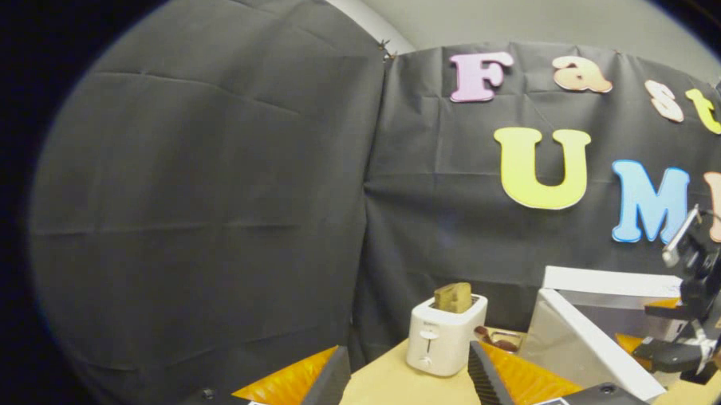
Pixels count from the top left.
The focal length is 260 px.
Estimate depth: the spot at x=564, y=100. (in m) Reply in plain English. The z-distance from the camera to the spot at x=564, y=100 is 0.672 m.
Which is nearer to us in this shot, the spot at x=480, y=126 or the spot at x=210, y=220? Reply in plain English. In the comparison between the spot at x=480, y=126 and the spot at x=210, y=220, the closer to the camera is the spot at x=210, y=220.
Depth reading at the spot at x=474, y=64 in m? Reply in plain English. The distance from the camera to the spot at x=474, y=64 comes out to 0.931 m.
